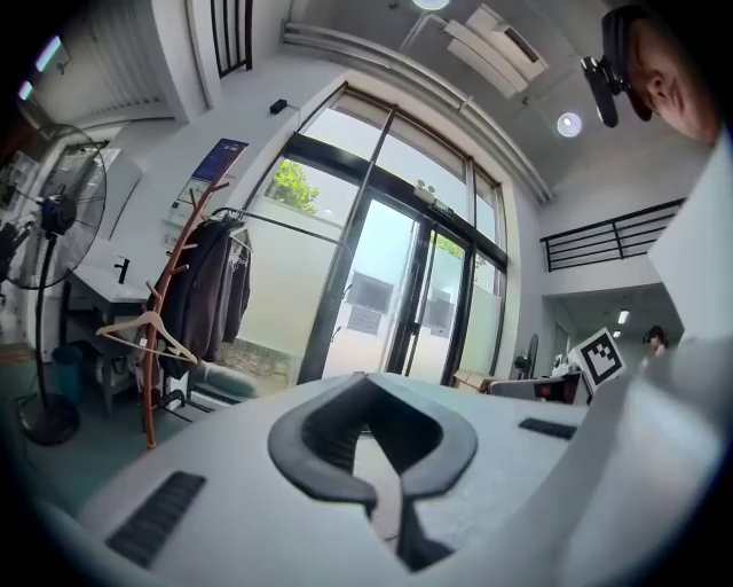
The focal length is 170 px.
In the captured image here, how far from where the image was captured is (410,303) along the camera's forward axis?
171.0 centimetres

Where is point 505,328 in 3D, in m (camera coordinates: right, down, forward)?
(2.137, 0.602, 2.168)

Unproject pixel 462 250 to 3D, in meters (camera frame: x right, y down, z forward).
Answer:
(1.321, -0.522, 2.142)

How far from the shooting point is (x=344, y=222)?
5.424 feet

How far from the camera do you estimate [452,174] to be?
8.000ft

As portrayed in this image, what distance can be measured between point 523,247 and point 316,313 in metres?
3.42

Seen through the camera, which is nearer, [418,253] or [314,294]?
[314,294]

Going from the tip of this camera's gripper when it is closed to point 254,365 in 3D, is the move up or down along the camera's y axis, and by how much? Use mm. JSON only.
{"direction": "down", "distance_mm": 591}

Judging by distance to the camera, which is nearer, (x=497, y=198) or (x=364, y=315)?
(x=364, y=315)

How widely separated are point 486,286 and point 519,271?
68.1cm

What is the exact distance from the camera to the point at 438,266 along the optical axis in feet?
6.36

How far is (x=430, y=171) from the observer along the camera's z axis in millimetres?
2225

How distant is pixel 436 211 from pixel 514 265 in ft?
5.61

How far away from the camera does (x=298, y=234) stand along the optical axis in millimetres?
1471

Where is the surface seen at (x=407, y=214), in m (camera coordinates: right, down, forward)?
(0.489, -0.856, 1.882)

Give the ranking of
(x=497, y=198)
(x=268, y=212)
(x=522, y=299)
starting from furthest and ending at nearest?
1. (x=497, y=198)
2. (x=522, y=299)
3. (x=268, y=212)

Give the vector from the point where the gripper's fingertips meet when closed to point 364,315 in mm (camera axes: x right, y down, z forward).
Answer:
(-9, 196, 1473)

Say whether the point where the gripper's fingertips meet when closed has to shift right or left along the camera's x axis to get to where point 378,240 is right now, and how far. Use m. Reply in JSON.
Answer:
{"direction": "right", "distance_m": 0.131}

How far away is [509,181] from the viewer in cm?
263.6

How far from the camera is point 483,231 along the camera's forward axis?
2463 mm

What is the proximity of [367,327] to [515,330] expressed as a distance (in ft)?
7.29

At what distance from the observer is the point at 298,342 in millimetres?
1382

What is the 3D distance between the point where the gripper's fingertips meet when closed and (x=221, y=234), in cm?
105.2

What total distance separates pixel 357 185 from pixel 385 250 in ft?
2.64

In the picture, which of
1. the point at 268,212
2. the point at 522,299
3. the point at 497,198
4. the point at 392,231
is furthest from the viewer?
the point at 497,198

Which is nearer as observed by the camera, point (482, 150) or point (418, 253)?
point (418, 253)

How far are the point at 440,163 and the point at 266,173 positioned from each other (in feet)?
8.58
